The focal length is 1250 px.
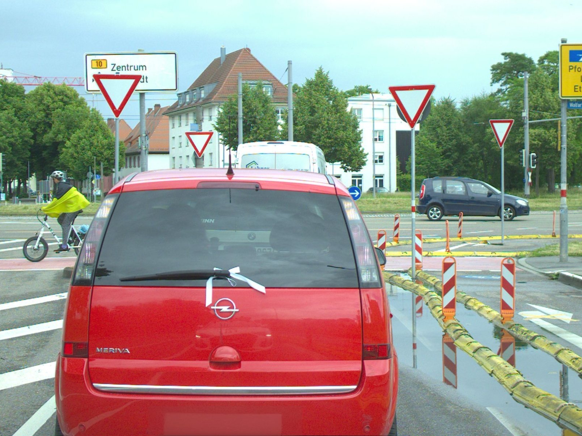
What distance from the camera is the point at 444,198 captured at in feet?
151

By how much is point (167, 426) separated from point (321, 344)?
0.78m

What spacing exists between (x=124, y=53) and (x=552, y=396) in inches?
680

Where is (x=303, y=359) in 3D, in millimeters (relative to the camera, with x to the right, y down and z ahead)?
(55, 638, 5645)

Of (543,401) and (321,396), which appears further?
(543,401)

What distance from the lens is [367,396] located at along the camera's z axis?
5.64 metres

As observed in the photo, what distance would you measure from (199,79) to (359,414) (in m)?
19.9

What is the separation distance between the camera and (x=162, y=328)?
563 cm

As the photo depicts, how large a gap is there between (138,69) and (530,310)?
11.5 meters

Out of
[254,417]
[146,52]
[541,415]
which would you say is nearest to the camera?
[254,417]

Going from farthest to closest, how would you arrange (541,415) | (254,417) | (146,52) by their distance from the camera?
(146,52)
(541,415)
(254,417)

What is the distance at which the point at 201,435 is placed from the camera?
5697 mm

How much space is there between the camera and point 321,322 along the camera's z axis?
5672mm

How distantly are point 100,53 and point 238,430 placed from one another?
1994 cm

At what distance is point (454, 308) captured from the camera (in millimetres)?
13753

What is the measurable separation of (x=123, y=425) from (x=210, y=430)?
0.40 m

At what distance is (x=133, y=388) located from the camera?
560cm

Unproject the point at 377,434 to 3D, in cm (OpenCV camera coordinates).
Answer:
(39, 98, 566)

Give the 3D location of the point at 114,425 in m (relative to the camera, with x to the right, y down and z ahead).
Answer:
(-0.79, 0.93, 5.61)

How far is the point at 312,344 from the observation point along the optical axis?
18.4 ft

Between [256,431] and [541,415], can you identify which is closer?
[256,431]

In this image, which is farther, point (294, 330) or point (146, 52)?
point (146, 52)

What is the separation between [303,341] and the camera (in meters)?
5.64
